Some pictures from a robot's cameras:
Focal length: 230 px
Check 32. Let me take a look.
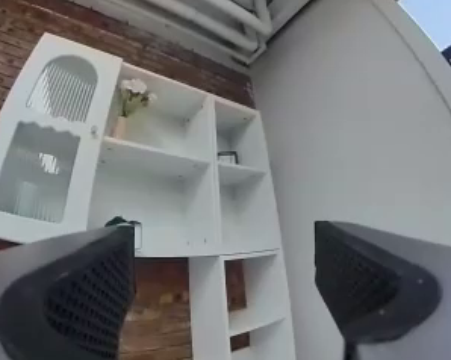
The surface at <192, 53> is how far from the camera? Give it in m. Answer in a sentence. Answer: The range from the camera to the surface at <192, 53> is 1.47 m.
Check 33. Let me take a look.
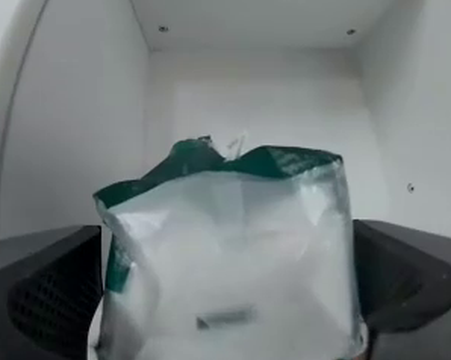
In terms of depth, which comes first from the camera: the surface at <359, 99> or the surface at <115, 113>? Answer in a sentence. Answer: Of the surface at <359, 99> and the surface at <115, 113>, the camera is closer to the surface at <115, 113>.
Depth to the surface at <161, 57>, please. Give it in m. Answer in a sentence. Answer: Seen from the camera, the surface at <161, 57> lies at a depth of 0.34 m.
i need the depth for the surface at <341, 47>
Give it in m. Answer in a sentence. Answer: Seen from the camera, the surface at <341, 47> lies at a depth of 0.36 m.
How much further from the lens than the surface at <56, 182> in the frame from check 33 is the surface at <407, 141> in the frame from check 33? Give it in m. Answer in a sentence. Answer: The surface at <407, 141> in the frame from check 33 sits deeper in the scene than the surface at <56, 182> in the frame from check 33, by 0.15 m.
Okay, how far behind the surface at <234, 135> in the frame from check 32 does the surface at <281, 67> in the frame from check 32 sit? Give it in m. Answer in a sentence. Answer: Relative to the camera, the surface at <281, 67> in the frame from check 32 is deeper than the surface at <234, 135> in the frame from check 32 by 0.22 m.
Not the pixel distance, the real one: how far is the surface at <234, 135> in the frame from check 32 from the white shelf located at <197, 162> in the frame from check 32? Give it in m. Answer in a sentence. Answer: The white shelf located at <197, 162> in the frame from check 32 lies at a distance from the surface at <234, 135> in the frame from check 32 of about 0.46 m.
